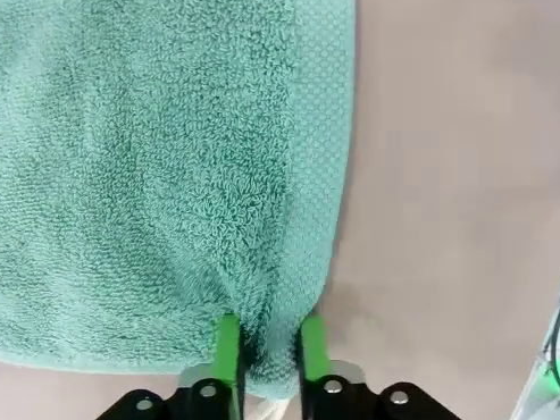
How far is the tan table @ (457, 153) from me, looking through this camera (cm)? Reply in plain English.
The range from the camera to the tan table @ (457, 153) is 13.4 cm.
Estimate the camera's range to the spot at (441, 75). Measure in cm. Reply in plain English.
The range from the camera to the spot at (441, 75) is 12.6 cm.
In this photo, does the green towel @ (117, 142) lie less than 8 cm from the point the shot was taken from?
no
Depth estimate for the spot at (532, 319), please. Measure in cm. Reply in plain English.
In camera coordinates, the spot at (532, 319) has a depth of 15.7 cm.
